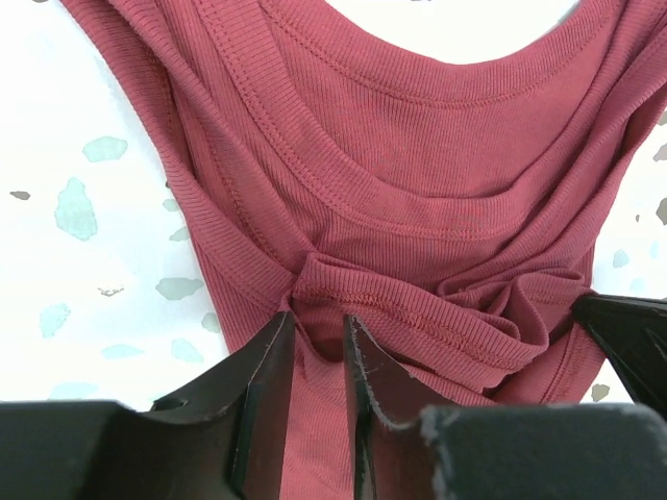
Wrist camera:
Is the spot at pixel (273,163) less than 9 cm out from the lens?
Nope
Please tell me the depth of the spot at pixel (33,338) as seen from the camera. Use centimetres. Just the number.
14.8
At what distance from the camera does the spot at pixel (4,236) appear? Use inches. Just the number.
5.3
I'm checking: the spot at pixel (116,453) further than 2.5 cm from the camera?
Yep
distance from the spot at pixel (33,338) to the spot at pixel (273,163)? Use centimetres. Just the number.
11.0
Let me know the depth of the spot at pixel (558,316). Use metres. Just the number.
0.207
